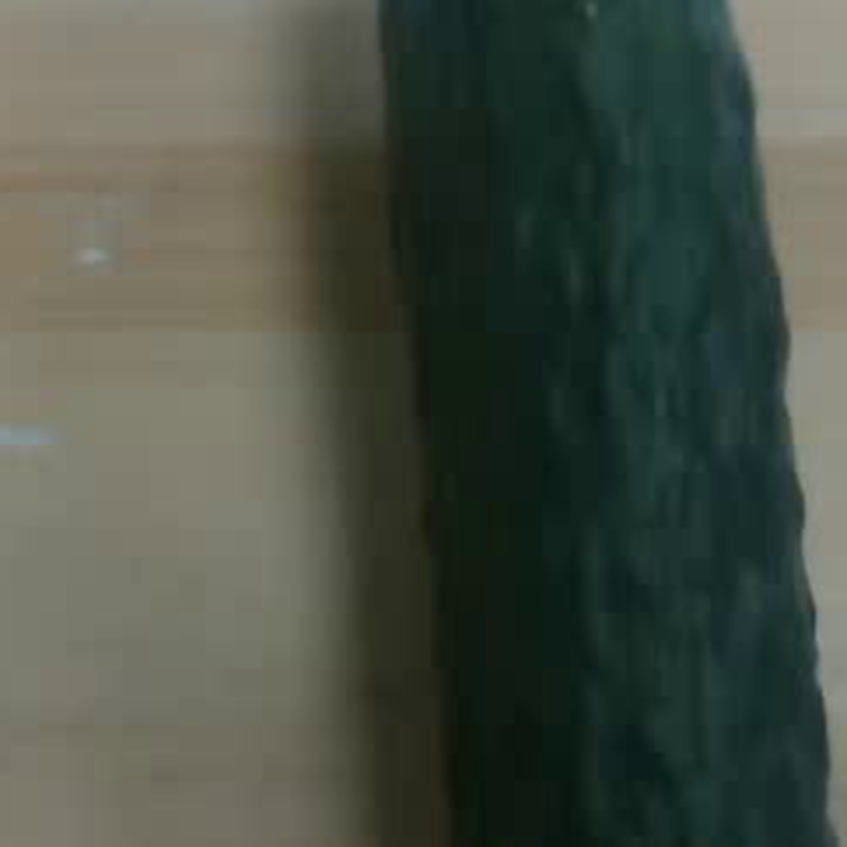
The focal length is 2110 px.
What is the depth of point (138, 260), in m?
0.257
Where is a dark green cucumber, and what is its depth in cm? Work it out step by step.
Pixel: (593, 299)
Edges: (434, 619), (807, 584)
Size in the image = sqrt((807 - 434)**2 + (619 - 584)**2) = 375 px
Physical size ~ 3.6 cm
Depth = focal length * physical size / size in the image = 2110 * 3.6 / 375 = 20.3 cm
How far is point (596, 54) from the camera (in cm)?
20.6
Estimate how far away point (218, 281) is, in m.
0.257
